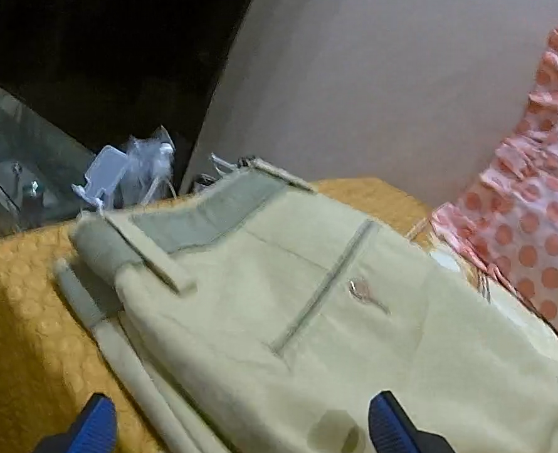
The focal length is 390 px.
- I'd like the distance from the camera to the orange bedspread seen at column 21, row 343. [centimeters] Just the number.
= 12.2
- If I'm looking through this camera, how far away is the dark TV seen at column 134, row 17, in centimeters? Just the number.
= 66.5
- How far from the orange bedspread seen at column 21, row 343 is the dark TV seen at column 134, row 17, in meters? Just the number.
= 0.748
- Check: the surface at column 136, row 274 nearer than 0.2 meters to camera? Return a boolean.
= true
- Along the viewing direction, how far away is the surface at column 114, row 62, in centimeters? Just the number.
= 71.6
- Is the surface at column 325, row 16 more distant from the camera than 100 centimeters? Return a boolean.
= false
